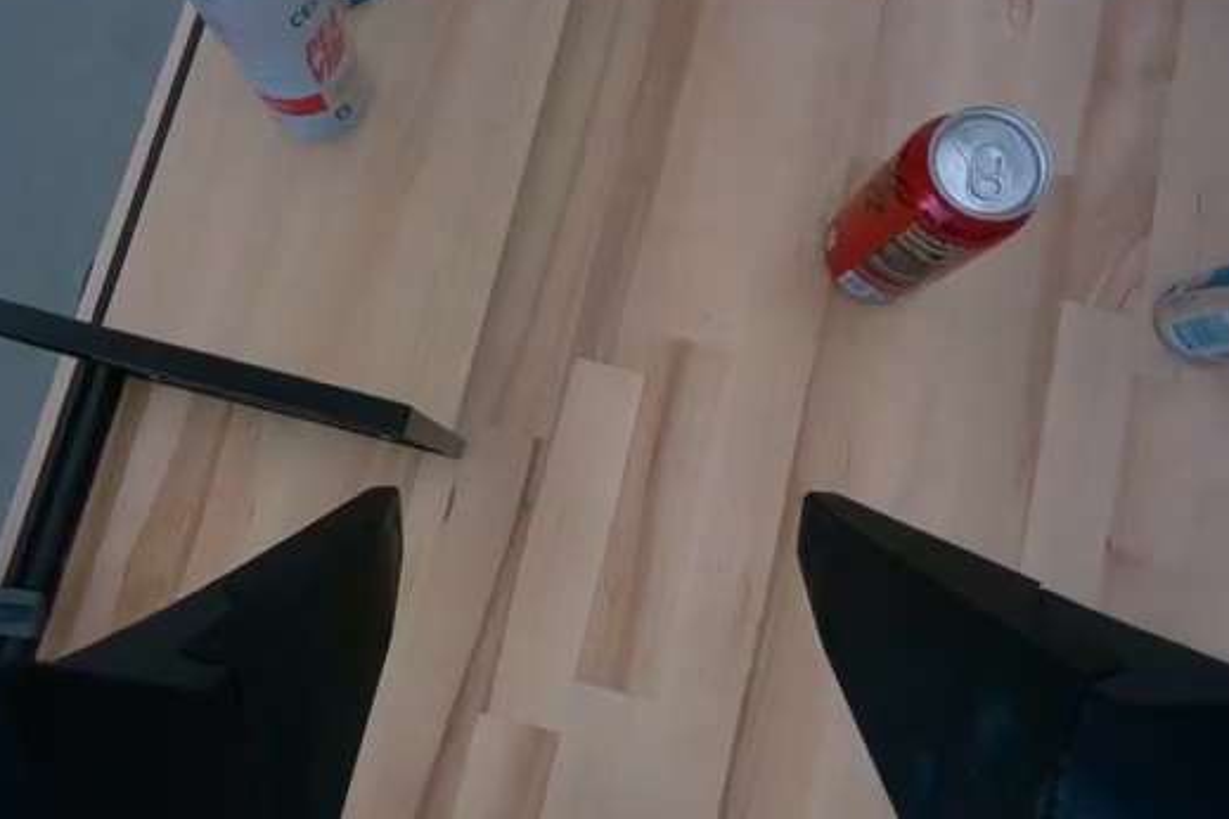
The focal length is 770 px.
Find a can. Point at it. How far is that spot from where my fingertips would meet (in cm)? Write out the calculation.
Where the fingertips would meet: at (623, 535), depth ≈ 11.0 cm
Can: at (950, 200), depth ≈ 33.5 cm
Ahead = object depth - fingertip depth = 33.5 - 11.0 = 22.5 cm
Right of the fingertips ≈ 16.5 cm
Down from the fingertips ≈ -10.8 cm
Total distance = √(ahead² + right² + down²) = √(22.5² + 16.5² + (-10.8)²) = 29.9 cm
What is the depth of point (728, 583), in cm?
43.0
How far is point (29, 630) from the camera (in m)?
0.402
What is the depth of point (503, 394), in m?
0.444
